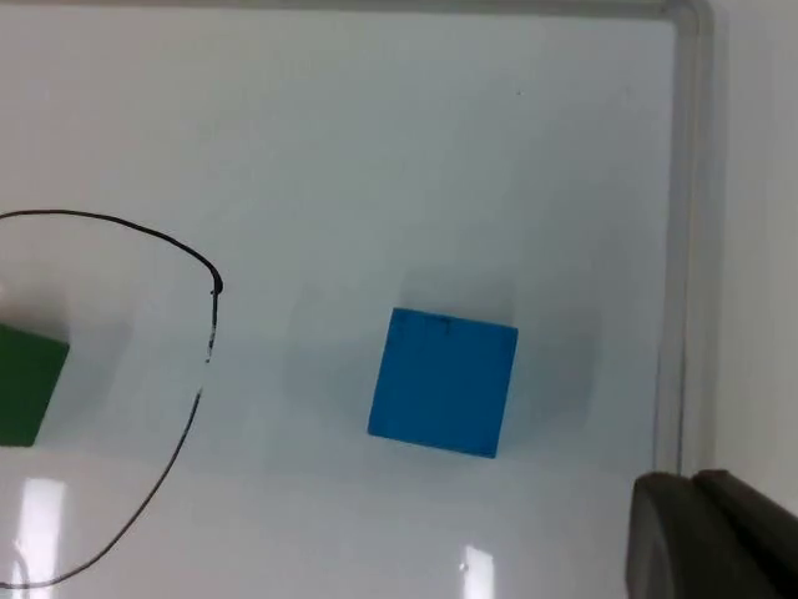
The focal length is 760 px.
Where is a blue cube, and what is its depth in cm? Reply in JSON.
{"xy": [444, 381], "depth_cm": 28.4}
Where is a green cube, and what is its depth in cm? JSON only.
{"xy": [29, 383], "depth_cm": 34.2}
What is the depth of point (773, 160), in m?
0.34
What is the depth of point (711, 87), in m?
0.35
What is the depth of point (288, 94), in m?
0.38
